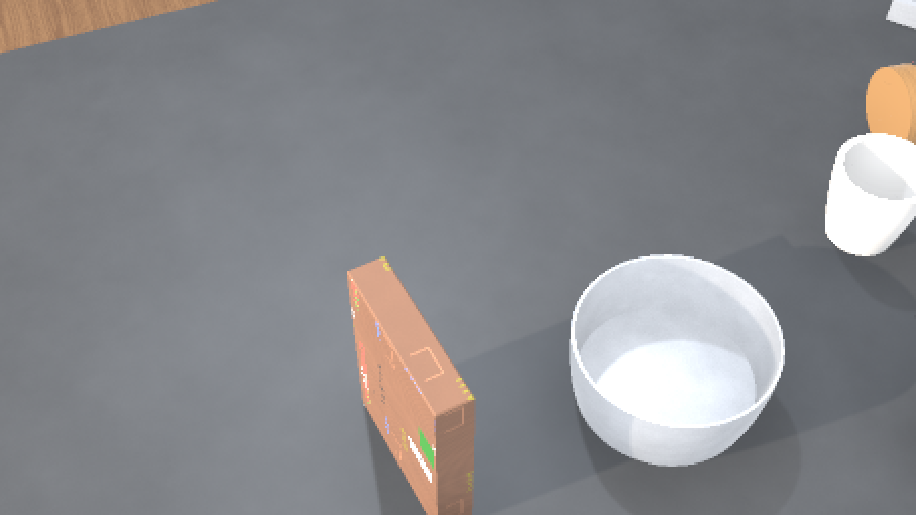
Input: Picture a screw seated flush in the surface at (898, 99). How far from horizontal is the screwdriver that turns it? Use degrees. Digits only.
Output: 1
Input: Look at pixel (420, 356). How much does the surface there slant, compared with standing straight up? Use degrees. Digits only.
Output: 90
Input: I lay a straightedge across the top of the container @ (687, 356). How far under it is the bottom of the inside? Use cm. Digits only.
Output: 4
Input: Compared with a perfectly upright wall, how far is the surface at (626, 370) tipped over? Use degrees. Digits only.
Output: 90
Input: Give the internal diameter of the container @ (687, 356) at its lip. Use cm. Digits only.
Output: 11
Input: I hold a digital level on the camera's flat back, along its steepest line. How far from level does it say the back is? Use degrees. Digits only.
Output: 39
